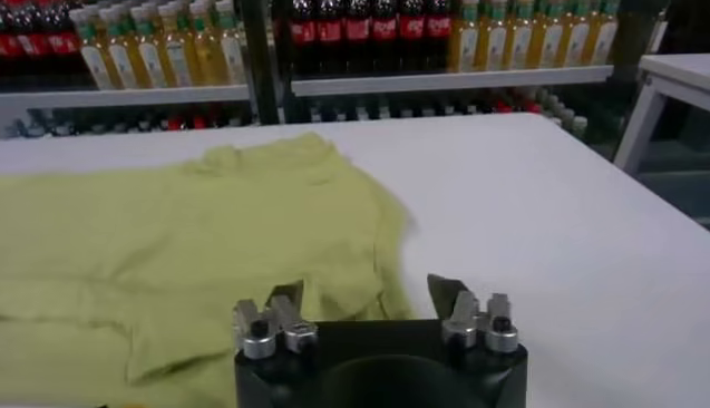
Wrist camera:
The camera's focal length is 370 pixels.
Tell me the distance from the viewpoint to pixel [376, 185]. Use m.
About 0.409 metres.

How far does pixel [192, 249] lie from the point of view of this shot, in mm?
Maybe 331 millimetres.

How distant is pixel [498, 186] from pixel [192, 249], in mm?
Approximately 317 millimetres.

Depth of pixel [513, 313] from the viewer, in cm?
26.2 centimetres, roughly.

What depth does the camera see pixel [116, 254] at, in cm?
32.9 centimetres.

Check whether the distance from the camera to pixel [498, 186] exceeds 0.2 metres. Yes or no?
yes

